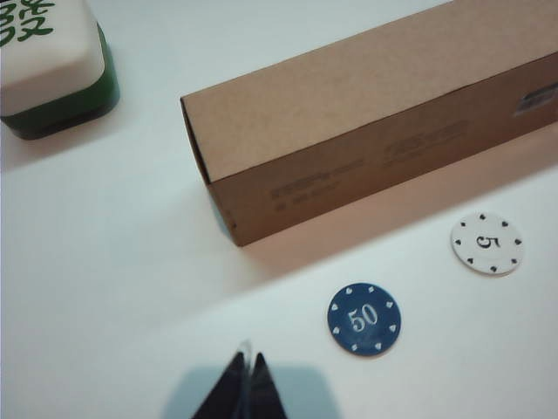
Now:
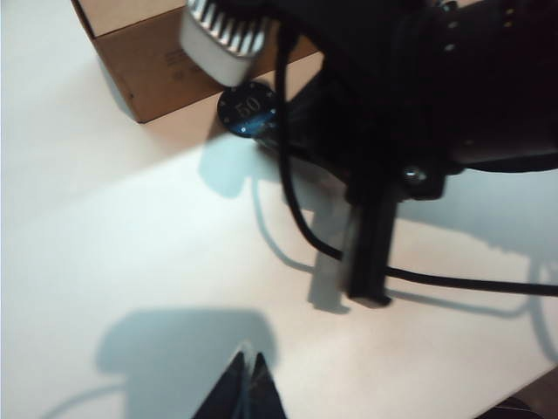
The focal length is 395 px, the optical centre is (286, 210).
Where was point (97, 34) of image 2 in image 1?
[212, 180]
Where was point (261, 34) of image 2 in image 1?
moved
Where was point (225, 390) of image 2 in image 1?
on the gripper
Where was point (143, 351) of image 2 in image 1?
out of view
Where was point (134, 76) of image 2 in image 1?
[240, 210]
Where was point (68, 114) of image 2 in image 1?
[174, 233]
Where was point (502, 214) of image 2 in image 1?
out of view
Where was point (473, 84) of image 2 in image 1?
out of view
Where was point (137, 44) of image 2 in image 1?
[247, 185]
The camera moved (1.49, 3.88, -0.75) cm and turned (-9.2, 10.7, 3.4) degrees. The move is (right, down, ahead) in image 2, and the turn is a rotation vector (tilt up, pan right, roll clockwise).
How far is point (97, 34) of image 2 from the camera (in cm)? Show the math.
In image 1: (212, 180)
Lens distortion: small
With the camera's turn undone = (212, 180) rotated by (9.2, -10.7, -3.4) degrees = (125, 118)
Disparity in y = 118 − 34 = 84 px
Pixels from centre = 118 − 210 = -92 px
Depth = (focal length × move down − pixels from centre × move ahead) ÷ disparity = (395 × 3.88 − (-92) × (-0.75)) ÷ 84 = (1532.6 − 69) ÷ 84 = 1463.6 ÷ 84 = 17.4 cm
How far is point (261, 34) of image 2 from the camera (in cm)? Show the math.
In image 1: it moved, so can't triangulate
Depth ≈ 12.1 cm
